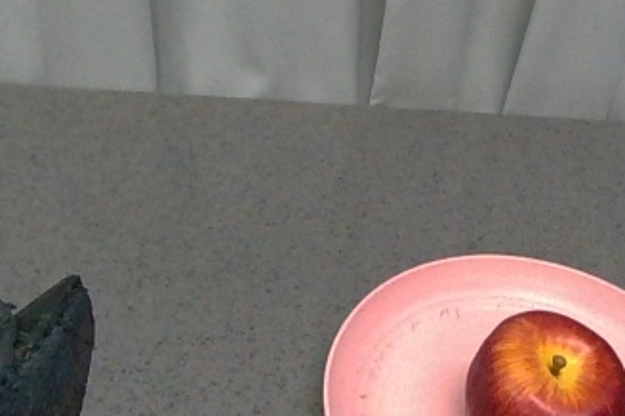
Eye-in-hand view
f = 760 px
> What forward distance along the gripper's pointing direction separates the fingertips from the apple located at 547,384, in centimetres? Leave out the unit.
17.4
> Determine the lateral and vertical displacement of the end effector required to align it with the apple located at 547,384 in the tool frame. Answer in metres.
right: 0.090; down: 0.196
